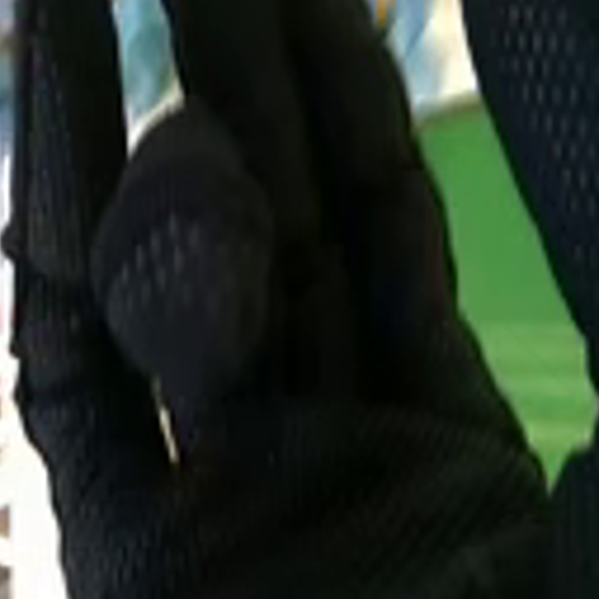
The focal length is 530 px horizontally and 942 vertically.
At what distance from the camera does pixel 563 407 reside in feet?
2.372

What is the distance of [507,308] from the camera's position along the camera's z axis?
754mm

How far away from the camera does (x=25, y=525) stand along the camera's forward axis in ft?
12.504

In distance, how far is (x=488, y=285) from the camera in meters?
0.765

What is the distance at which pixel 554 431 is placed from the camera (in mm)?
727
